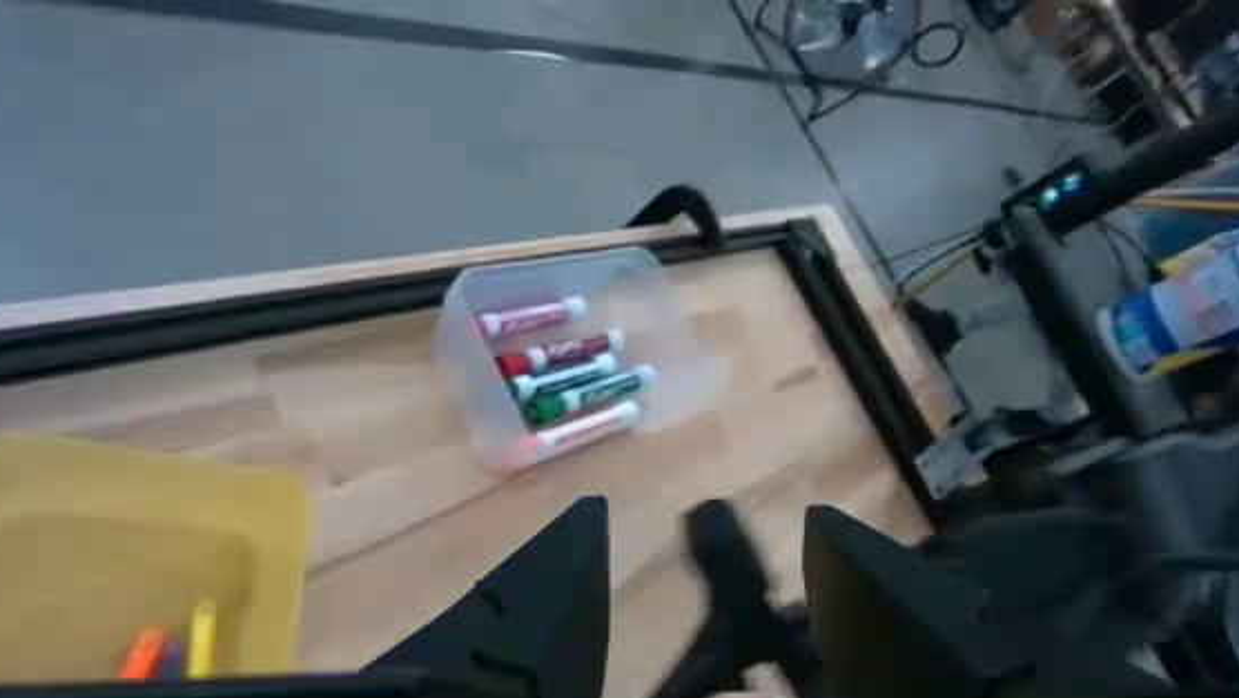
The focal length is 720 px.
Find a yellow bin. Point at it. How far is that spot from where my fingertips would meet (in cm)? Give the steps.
Where the fingertips would meet: pixel (717, 534), depth ~ 11.0 cm
Yellow bin: pixel (92, 534), depth ~ 32.9 cm
Ahead = object depth - fingertip depth = 32.9 - 11.0 = 21.9 cm
Right of the fingertips ~ -26.7 cm
Down from the fingertips ~ 3.9 cm
Straight-line distance = sqrt(ahead**2 + right**2 + down**2) = sqrt(21.9**2 + (-26.7)**2 + 3.9**2) = 34.8 cm
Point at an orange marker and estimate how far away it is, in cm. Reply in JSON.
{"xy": [145, 654], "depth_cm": 32.1}
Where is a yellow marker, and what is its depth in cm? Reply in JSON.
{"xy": [206, 612], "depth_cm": 34.2}
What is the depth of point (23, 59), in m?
1.244
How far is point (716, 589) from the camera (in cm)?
31.7
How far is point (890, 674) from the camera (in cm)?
7.7
